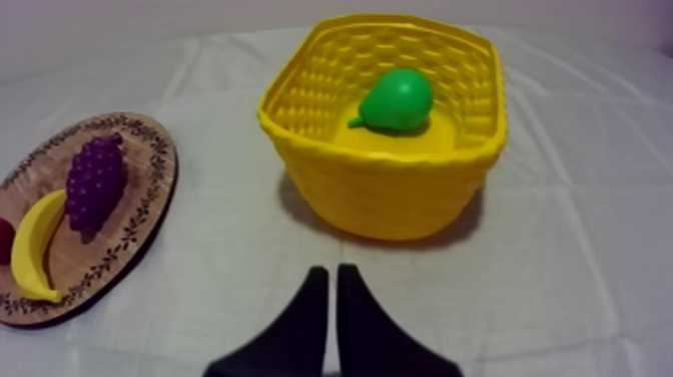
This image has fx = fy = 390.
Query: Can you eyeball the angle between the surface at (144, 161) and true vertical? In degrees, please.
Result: 81
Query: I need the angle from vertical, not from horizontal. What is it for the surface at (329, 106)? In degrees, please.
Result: 15
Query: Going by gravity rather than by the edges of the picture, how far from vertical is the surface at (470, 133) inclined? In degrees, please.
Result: 19
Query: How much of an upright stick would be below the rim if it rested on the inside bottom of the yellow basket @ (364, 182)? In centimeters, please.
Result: 10
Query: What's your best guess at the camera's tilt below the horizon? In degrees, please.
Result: 48
